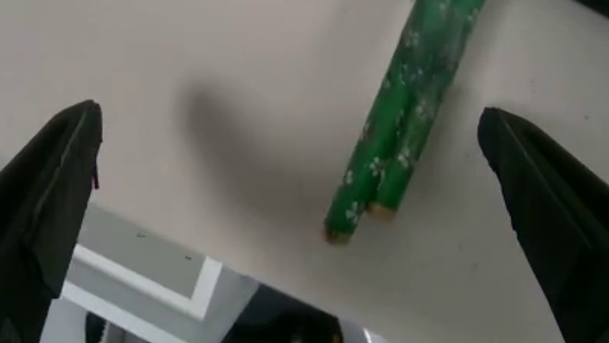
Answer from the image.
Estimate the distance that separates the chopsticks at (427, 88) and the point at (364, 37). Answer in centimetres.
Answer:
Approx. 3.7 centimetres
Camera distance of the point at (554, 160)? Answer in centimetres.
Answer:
Approx. 11.3 centimetres
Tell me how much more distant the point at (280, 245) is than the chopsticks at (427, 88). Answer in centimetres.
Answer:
Approx. 3.5 centimetres
